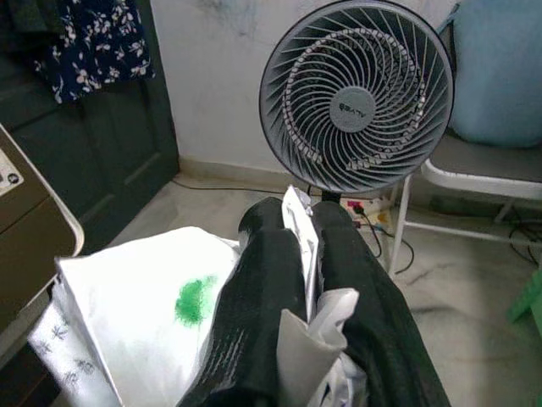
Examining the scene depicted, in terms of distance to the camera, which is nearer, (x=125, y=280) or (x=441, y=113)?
(x=125, y=280)

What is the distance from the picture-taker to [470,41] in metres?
0.945

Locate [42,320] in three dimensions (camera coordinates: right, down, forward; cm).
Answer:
(-4.8, 2.5, 7.2)

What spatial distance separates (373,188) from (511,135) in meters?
0.720

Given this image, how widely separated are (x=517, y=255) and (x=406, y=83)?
99.3 cm

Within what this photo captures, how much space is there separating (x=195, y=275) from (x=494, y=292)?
1.189 m

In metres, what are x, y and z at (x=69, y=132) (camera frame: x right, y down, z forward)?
(-0.596, -0.201, 1.002)

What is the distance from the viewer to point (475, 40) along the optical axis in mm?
938

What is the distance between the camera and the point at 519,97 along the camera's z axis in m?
0.937

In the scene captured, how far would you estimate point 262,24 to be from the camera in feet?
3.910

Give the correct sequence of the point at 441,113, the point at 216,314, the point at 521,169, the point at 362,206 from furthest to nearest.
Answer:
the point at 362,206 > the point at 521,169 > the point at 441,113 > the point at 216,314

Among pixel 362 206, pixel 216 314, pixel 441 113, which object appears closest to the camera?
pixel 216 314

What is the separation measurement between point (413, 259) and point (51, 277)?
1.031 meters

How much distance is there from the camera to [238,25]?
1216 mm

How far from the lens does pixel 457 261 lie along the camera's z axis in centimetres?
112.4

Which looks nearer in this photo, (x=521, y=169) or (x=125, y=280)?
(x=125, y=280)

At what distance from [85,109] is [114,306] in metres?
1.158

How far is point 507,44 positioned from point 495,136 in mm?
245

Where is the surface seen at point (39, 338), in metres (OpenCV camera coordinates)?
(-0.048, 0.028, 0.071)

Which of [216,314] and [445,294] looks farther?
[445,294]

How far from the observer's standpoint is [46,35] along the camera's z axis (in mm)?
828

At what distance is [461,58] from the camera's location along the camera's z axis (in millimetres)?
973

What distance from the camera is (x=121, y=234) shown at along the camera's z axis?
125.0 centimetres
